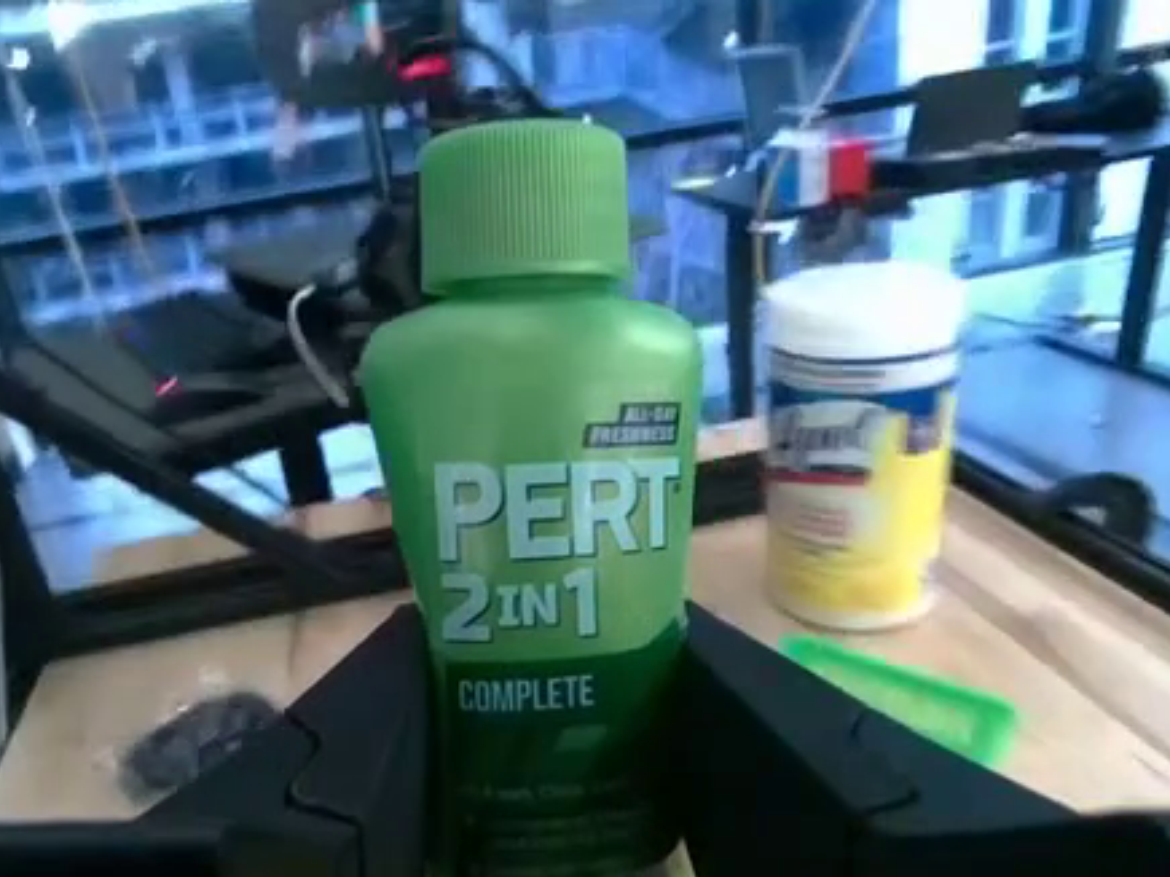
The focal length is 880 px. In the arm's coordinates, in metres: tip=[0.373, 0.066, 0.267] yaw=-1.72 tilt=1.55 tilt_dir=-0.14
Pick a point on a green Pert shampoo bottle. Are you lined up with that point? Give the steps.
Green Pert shampoo bottle: at (529, 379)
Where the gripper would land if it went straight down: (557, 632)
Gap right in the picture: about 0.001 m
Gap up in the picture: about -0.016 m, ignoring height (the point only appears above the landing spot because of the viewpoint)
Picture right, in the arm's axes = (cos(yaw), sin(yaw)) = (cos(-1.72), sin(-1.72)) = (-0.149, -0.989)
Picture up, in the arm's axes = (-sin(yaw), cos(yaw)) = (0.989, -0.149)
Move = gap right * picture right + gap up * picture up = 0.001 * (-0.149, -0.989) + (-0.016) * (0.989, -0.149) = (-0.016, 0.001) m
New position = tip + move = (0.373, 0.066) + (-0.016, 0.001) = (0.357, 0.067) m
Length of the move = sqrt((-0.016)^2 + 0.001^2) = 0.016 m
Lined up (within 0.02 m)? 0.016 < 0.02, so yes
